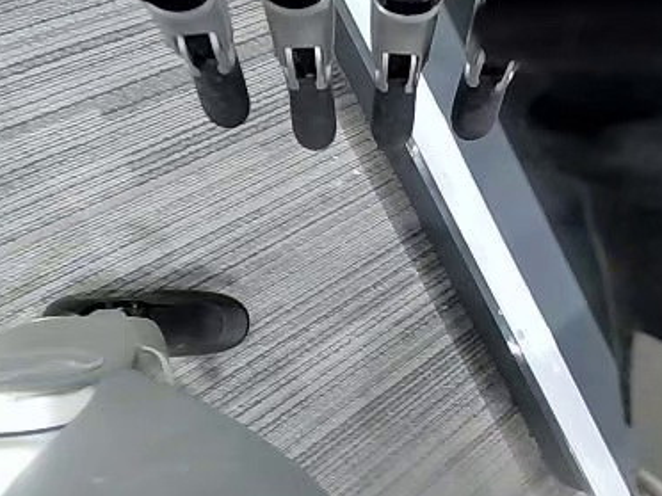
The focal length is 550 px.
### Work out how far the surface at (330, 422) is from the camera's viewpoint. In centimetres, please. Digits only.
62.6

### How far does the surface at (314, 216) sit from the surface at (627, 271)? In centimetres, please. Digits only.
55.7

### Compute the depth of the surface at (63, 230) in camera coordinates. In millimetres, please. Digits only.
551

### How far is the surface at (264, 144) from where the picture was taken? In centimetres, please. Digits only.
60.7

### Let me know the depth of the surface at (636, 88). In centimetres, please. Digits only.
5.6

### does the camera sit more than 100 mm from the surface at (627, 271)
No.

